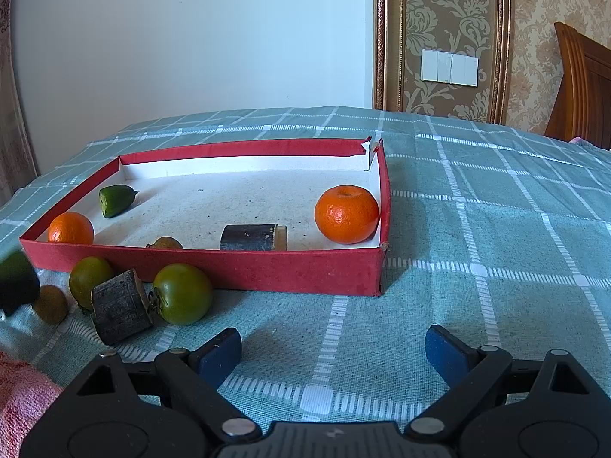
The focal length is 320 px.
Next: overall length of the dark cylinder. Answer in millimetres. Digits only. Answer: 40
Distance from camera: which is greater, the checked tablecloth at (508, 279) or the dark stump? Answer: checked tablecloth
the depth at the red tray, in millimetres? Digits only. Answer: 172
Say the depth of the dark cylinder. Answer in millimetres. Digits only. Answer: 177
